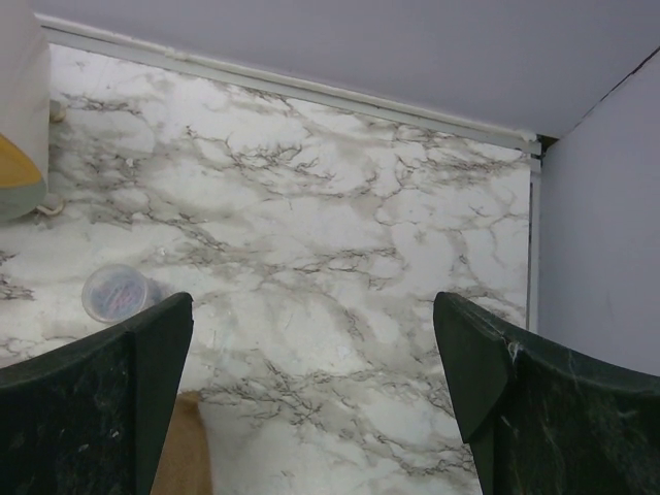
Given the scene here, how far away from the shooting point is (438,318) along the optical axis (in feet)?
0.469

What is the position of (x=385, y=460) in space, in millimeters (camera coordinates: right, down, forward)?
(56, 221, 424)

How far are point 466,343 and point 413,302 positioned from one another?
0.371 metres

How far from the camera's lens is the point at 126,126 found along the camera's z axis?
0.507 m

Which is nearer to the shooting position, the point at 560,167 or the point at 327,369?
the point at 327,369

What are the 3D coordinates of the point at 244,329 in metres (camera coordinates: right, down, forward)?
(-0.096, 0.088, 0.448)

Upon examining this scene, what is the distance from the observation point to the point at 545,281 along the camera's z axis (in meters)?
0.531

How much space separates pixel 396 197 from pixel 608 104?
11.18 inches

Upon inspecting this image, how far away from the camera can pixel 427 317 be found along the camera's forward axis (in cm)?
47.7

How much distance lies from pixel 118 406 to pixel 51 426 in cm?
2.3

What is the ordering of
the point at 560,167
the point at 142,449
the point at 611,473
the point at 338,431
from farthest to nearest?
the point at 560,167 > the point at 338,431 > the point at 142,449 > the point at 611,473

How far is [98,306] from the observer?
1.290 feet

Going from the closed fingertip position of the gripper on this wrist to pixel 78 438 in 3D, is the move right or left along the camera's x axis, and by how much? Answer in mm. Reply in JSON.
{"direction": "left", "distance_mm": 43}

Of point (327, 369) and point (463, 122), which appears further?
point (463, 122)

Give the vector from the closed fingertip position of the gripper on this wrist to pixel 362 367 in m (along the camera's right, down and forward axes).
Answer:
(0.041, 0.113, 0.301)

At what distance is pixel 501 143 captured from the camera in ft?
1.864

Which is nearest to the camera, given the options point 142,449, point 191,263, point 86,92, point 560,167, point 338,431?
point 142,449

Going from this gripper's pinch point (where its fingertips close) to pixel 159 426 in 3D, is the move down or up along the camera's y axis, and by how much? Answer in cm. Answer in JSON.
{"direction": "down", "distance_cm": 3.3}

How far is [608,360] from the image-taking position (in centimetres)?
41.5

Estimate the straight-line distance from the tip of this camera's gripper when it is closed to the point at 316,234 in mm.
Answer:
345

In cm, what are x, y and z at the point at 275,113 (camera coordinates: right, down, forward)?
(-7.4, -18.0, 53.8)

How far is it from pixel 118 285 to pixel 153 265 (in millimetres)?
59

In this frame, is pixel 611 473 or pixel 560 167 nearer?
pixel 611 473

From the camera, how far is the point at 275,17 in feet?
1.586

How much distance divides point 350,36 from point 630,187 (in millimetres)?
362

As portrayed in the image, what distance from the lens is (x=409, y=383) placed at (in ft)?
1.481

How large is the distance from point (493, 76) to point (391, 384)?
0.395 metres
